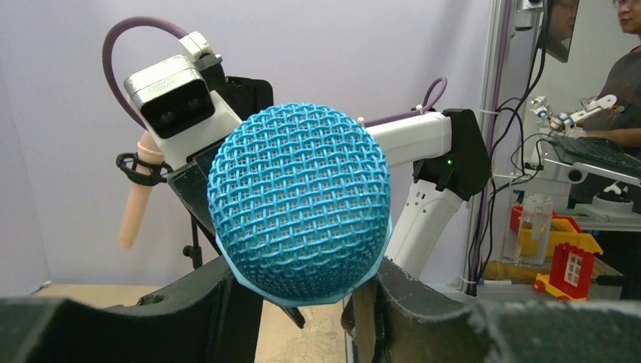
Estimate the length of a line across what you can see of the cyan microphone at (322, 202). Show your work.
Real span: about 5.2 cm
Endpoints: (210, 211), (389, 197)
Apparent span = sqrt((389 - 210)^2 + (211 - 197)^2) = 180 px
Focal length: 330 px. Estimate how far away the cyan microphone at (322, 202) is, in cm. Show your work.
Distance from the camera = focal length * real span / apparent span = 330 * 5.2 / 180 = 9.5 cm
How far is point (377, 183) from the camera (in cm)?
9.2
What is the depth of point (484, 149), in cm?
44.4
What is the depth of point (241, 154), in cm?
9.6
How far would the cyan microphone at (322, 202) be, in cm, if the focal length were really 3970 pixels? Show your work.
Distance from the camera = focal length * real span / apparent span = 3970 * 5.2 / 180 = 114.7 cm
